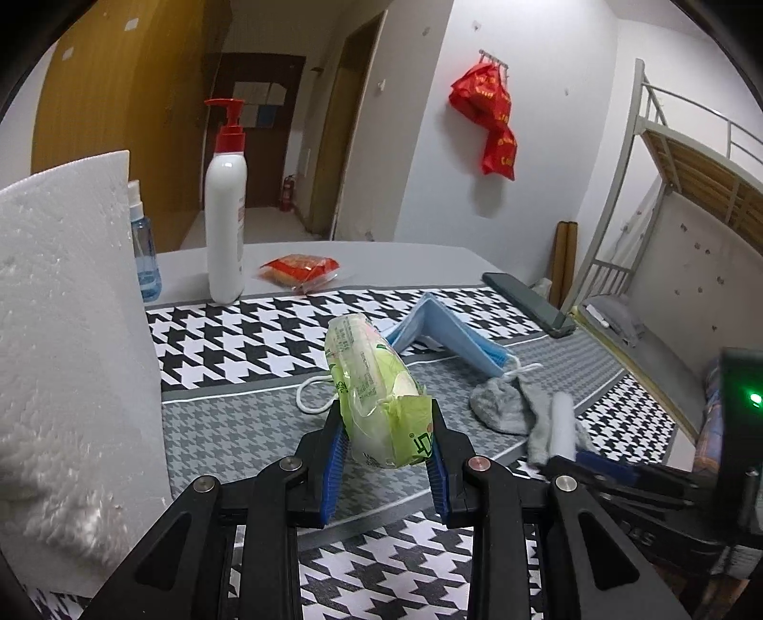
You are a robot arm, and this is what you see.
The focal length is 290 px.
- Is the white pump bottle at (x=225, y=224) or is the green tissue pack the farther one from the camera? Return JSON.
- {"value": "white pump bottle"}
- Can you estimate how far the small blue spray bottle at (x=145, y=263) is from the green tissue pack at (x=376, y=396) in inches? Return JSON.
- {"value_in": 11.6}
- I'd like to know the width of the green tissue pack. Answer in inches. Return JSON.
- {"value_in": 1.2}
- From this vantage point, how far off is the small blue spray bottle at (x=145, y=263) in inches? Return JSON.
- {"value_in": 8.9}
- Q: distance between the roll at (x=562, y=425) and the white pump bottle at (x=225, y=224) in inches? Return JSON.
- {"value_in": 13.1}
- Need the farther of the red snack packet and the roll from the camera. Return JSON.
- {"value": "red snack packet"}
